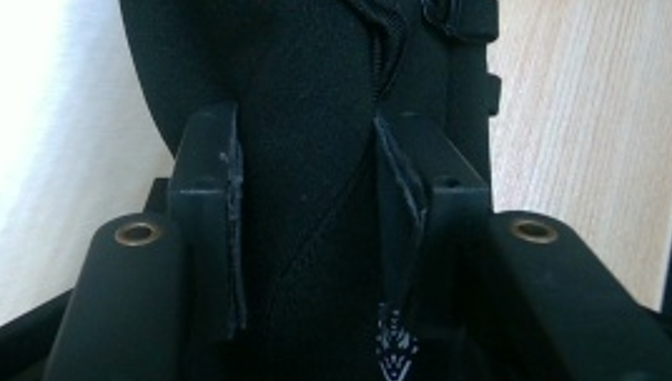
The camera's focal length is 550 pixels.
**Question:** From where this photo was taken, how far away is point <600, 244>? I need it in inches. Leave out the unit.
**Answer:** 7.2

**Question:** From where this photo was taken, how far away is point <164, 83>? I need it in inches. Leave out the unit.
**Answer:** 3.7

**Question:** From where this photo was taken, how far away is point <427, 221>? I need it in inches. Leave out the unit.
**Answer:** 3.2

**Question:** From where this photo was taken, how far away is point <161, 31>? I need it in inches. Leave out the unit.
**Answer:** 3.6

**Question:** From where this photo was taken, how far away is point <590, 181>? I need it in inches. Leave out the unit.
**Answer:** 7.4

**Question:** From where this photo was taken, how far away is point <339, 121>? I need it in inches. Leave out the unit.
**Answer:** 3.6

